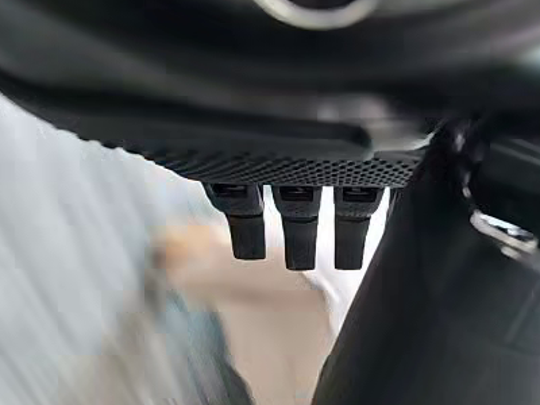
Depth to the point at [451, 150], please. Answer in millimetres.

59 millimetres.

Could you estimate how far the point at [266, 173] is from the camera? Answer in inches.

3.9 inches.

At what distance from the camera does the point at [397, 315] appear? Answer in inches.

2.3 inches.

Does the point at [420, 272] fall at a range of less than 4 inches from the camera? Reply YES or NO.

YES.

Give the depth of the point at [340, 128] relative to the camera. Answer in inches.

2.4 inches.

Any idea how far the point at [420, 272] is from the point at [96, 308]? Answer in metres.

0.867 metres.

